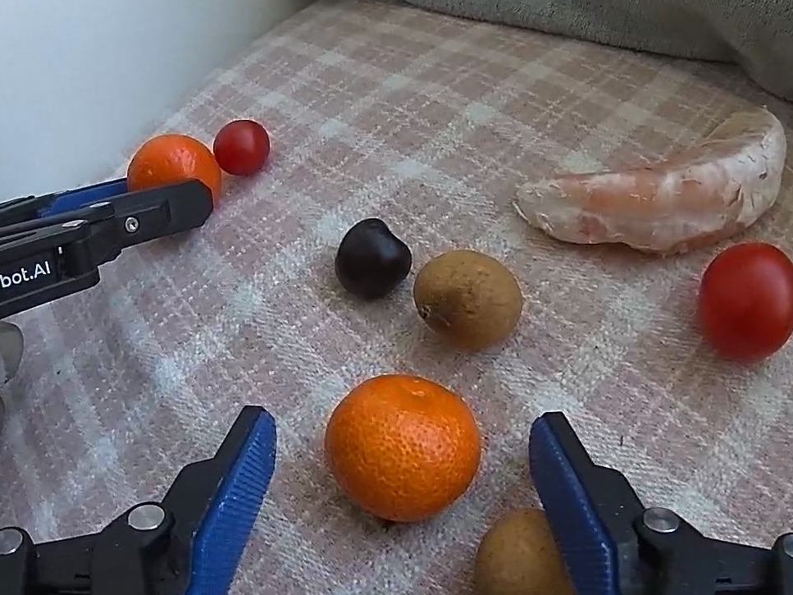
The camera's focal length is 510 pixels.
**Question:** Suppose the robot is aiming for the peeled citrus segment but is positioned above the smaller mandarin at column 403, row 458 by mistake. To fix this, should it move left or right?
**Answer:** right

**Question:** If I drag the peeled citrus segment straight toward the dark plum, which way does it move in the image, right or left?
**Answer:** left

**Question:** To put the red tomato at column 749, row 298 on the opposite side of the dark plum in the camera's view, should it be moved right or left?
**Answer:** left

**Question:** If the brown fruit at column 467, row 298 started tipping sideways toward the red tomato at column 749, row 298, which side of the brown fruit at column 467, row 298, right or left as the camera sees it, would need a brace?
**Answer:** right

